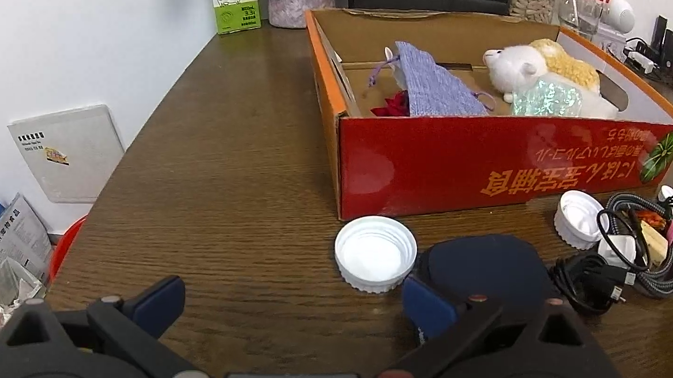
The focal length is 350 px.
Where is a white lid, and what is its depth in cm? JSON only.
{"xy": [376, 254], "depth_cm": 16.6}
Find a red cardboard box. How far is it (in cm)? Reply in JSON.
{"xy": [486, 169], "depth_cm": 17.4}
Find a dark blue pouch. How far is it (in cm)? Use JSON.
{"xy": [481, 268], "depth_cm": 14.1}
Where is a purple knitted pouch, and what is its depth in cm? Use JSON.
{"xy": [434, 85], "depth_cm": 24.3}
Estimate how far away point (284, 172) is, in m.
0.245
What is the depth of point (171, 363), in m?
0.064
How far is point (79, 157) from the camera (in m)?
0.856
